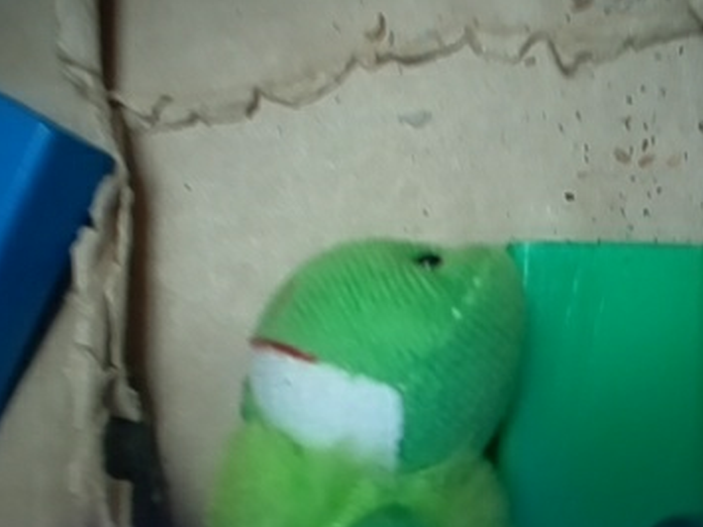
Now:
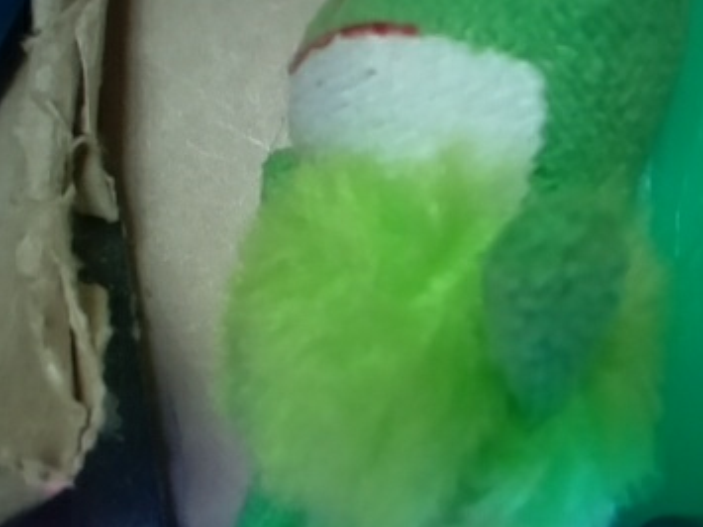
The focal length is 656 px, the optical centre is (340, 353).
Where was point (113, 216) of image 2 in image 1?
[137, 417]
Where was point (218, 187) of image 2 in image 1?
[218, 383]
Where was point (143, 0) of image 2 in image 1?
[155, 236]
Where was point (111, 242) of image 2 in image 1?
[140, 432]
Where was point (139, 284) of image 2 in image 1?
[162, 456]
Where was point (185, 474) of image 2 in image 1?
out of view
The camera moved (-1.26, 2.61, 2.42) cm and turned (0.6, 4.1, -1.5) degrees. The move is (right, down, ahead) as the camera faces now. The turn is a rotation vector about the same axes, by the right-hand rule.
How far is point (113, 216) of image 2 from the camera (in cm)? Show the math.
In image 1: (137, 417)
Lens distortion: small
Corrected for the turn = (137, 417) rotated by (-0.6, -4.1, 1.5) degrees = (82, 420)
Disparity in y = 420 - 216 = 204 px
Pixels from centre = 420 - 353 = 67 px
Depth = (focal length * move down - pixels from centre * move ahead) / disparity = (656 * 2.61 - 67 * 2.42) / 204 = (1712.16 - 162.14) / 204 = 1550.02 / 204 = 7.6 cm
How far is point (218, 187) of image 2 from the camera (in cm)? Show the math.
In image 1: (218, 383)
Lens distortion: small
Corrected for the turn = (218, 383) rotated by (-0.6, -4.1, 1.5) degrees = (168, 387)
Disparity in y = 387 - 187 = 200 px
Pixels from centre = 387 - 353 = 34 px
Depth = (focal length * move down - pixels from centre * move ahead) / disparity = (656 * 2.61 - 34 * 2.42) / 200 = (1712.16 - 82.28) / 200 = 1629.88 / 200 = 8.1 cm
